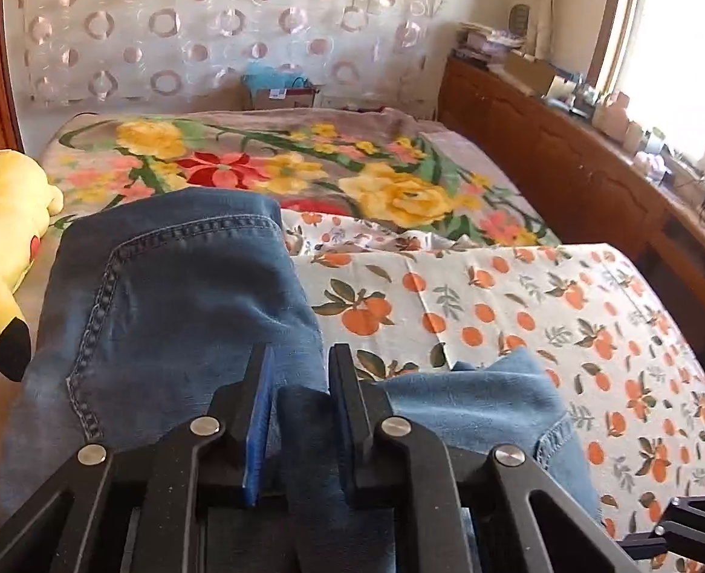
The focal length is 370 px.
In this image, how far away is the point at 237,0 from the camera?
1.266 m

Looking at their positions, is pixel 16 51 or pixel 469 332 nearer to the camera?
pixel 469 332

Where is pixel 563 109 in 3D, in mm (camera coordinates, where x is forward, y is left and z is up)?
(1389, -1006, 786)

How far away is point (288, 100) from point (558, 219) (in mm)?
1307

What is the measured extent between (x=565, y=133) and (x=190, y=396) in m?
1.682

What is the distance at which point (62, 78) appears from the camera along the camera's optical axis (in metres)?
1.147

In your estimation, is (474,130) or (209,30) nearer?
(209,30)

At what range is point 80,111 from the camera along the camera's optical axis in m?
1.305

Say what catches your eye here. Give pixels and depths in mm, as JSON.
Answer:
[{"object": "blue denim pants", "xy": [184, 307], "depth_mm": 169}, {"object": "wooden counter", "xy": [613, 174], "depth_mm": 1149}, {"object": "floral blanket", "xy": [286, 162], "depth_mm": 906}]

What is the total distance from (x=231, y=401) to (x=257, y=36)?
6.071 feet

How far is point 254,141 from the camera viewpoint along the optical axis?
952 millimetres

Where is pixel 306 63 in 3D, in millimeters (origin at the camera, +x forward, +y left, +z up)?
(1614, 200, 1105)

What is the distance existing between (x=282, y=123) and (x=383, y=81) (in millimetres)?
1005

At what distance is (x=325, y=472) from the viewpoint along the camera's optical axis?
0.332 feet

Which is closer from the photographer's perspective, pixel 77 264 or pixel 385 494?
pixel 385 494

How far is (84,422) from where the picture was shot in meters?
0.123

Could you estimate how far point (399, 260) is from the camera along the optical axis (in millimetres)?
316

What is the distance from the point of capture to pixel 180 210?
0.184 m
